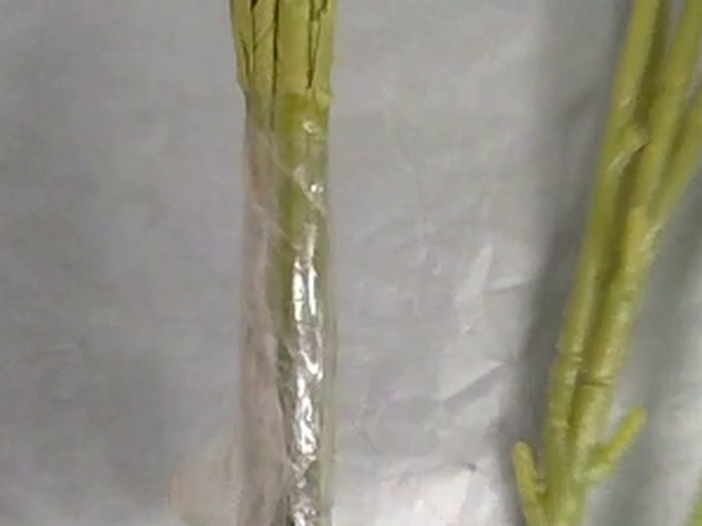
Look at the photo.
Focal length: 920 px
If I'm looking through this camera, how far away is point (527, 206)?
It's roughly 127 mm from the lens.
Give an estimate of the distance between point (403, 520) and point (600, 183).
I'd say 53 mm.
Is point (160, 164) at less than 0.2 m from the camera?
yes
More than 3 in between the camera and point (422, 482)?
yes
